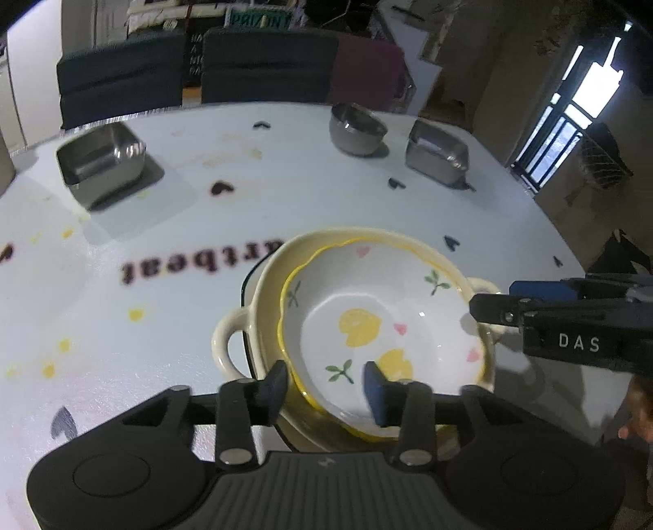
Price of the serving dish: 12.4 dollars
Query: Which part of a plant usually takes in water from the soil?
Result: The roots
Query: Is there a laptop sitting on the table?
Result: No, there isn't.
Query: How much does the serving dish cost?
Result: 12.4 dollars
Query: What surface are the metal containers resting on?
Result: A white table with printed hearts and lettering
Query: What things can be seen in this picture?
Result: A white table holds a lemon-patterned bowl, a cream two-handled dish and small metal containers, with chairs behind it and black grippers in front.
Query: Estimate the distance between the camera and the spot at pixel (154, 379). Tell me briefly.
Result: I'd estimate 19.9cm.
